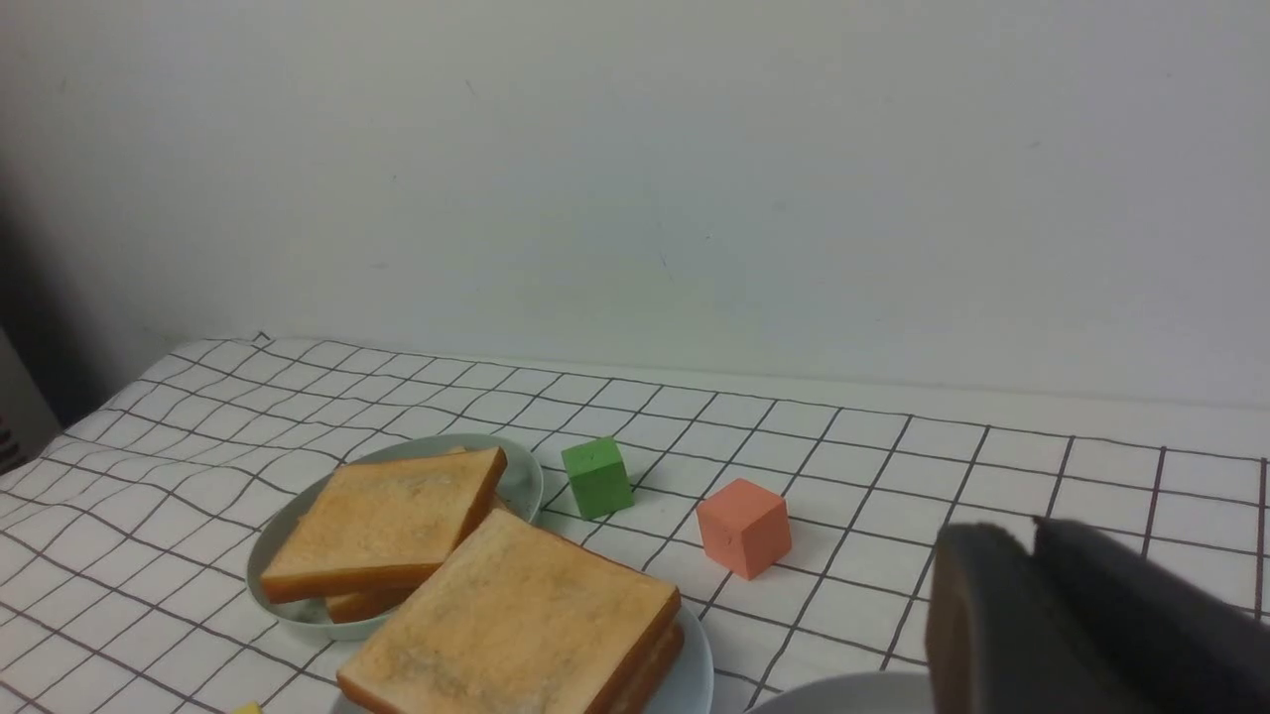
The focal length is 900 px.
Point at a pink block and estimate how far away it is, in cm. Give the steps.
Pixel: (742, 517)
Endpoints: (707, 555), (782, 498)
Apparent span = sqrt((782 - 707)**2 + (555 - 498)**2) = 94 px
Actual span ~ 5.5 cm
Depth = focal length * actual span / apparent span = 900 * 5.5 / 94 = 52.7 cm
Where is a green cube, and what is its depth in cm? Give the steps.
Pixel: (592, 459)
Endpoints: (587, 443), (609, 513)
Apparent span = sqrt((609 - 587)**2 + (513 - 443)**2) = 73 px
Actual span ~ 4.6 cm
Depth = focal length * actual span / apparent span = 900 * 4.6 / 73 = 56.7 cm
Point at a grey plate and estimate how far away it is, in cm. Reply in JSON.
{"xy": [302, 616], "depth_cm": 51.8}
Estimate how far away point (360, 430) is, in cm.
72.0
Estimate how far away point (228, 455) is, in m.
0.724
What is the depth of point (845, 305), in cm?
61.5
